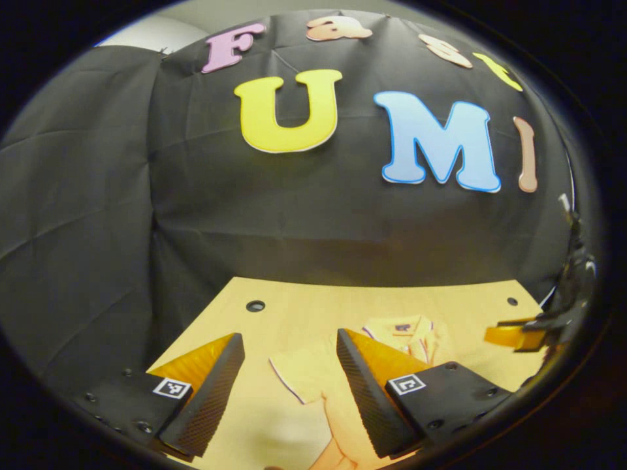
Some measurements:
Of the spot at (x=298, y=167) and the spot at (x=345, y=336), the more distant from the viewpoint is the spot at (x=298, y=167).
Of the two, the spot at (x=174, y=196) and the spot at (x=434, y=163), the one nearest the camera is the spot at (x=434, y=163).
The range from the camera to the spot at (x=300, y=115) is 56.4 centimetres.
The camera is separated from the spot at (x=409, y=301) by 56.9 centimetres.
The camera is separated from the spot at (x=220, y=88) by 57.3 centimetres.
